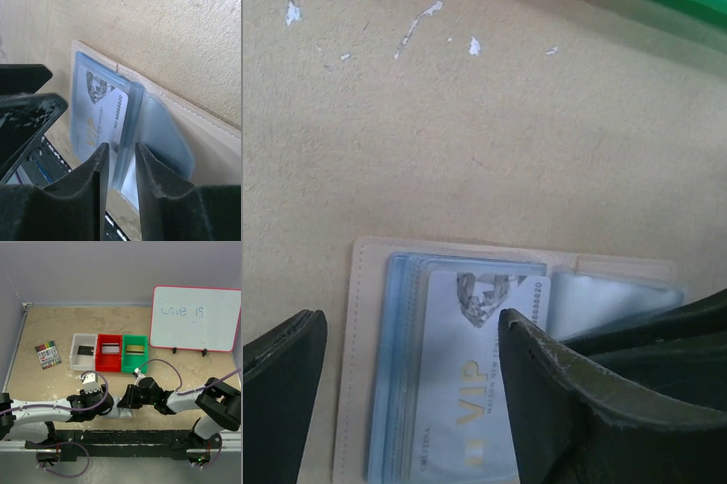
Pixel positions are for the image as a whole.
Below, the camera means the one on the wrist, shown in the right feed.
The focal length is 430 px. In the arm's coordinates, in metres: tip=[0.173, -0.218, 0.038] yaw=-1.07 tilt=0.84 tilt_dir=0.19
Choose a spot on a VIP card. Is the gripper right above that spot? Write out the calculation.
VIP card: at (473, 363)
Going straight down, the gripper lands at: (395, 309)
Gap right in the image ≈ 0.032 m
Gap up in the image ≈ -0.023 m
Image right, in the arm's axes = (cos(yaw), sin(yaw)) = (cos(-1.07), sin(-1.07)) = (0.480, -0.877)
Image up, in the arm's axes = (-sin(yaw), cos(yaw)) = (0.877, 0.480)
Move = gap right × image right + gap up × image up = 0.032 × (0.480, -0.877) + (-0.023) × (0.877, 0.480) = (-0.005, -0.039) m
Target = tip + move = (0.173, -0.218) + (-0.005, -0.039) = (0.168, -0.257) m
Distance to move = √((-0.005)² + (-0.039)²) = 0.039 m
Lined up (within 0.02 m)? 0.039 ≥ 0.02, so no
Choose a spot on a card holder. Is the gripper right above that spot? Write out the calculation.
Card holder: at (360, 354)
Going straight down, the gripper lands at: (395, 309)
Gap right in the image ≈ -0.012 m
Gap up in the image ≈ -0.018 m
Image right, in the arm's axes = (cos(yaw), sin(yaw)) = (cos(-1.07), sin(-1.07)) = (0.480, -0.877)
Image up, in the arm's axes = (-sin(yaw), cos(yaw)) = (0.877, 0.480)
Move = gap right × image right + gap up × image up = -0.012 × (0.480, -0.877) + (-0.018) × (0.877, 0.480) = (-0.022, 0.002) m
Target = tip + move = (0.173, -0.218) + (-0.022, 0.002) = (0.151, -0.216) m
Distance to move = √((-0.022)² + 0.002²) = 0.022 m
Lined up (within 0.02 m)? 0.022 ≥ 0.02, so no
